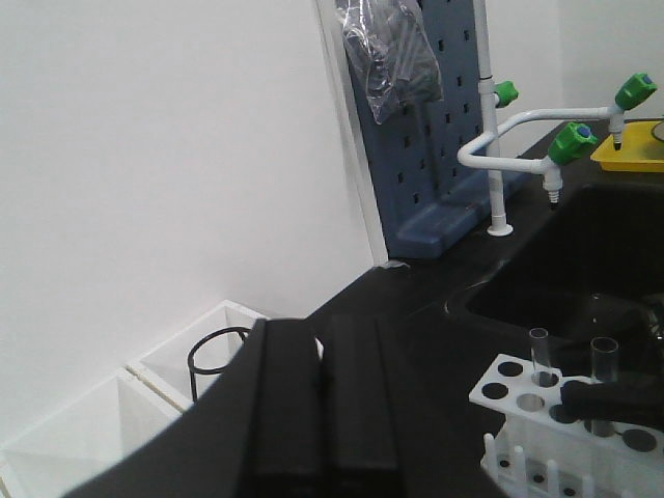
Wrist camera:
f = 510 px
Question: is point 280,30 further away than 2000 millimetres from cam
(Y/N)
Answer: N

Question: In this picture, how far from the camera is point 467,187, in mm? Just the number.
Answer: 1060

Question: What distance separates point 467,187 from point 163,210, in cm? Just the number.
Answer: 65.6

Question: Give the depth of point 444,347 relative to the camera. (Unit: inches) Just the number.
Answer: 27.5

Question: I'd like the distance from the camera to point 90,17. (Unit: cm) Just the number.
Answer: 55.7

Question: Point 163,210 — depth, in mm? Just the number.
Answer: 645

